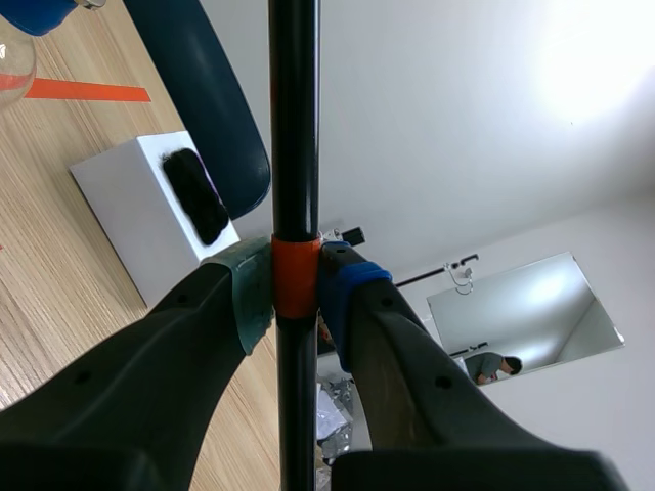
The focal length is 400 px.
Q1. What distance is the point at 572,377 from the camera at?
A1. It's about 233.7 cm away.

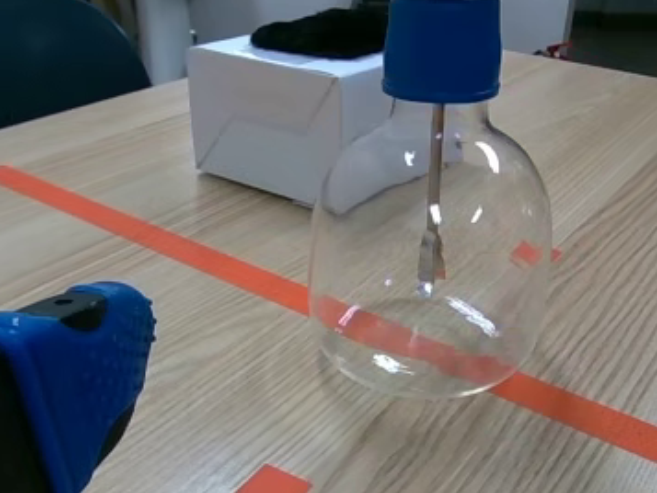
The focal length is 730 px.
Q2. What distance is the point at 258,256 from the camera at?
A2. It's about 38.0 cm away.

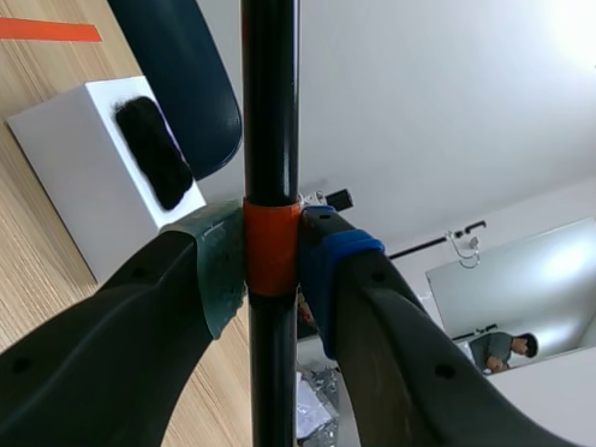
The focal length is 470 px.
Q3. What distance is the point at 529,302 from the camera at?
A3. It's about 248.4 cm away.

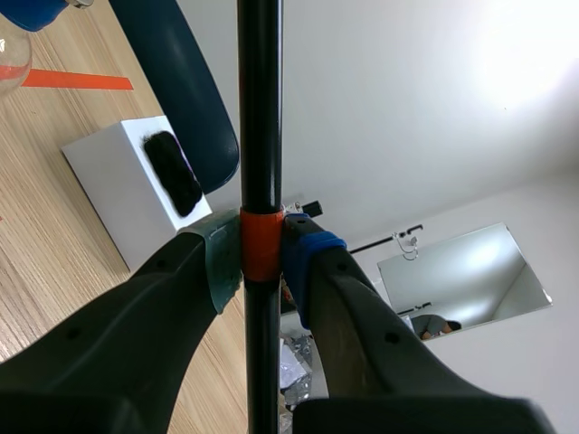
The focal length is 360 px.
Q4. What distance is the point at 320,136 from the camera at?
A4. It's about 179.8 cm away.

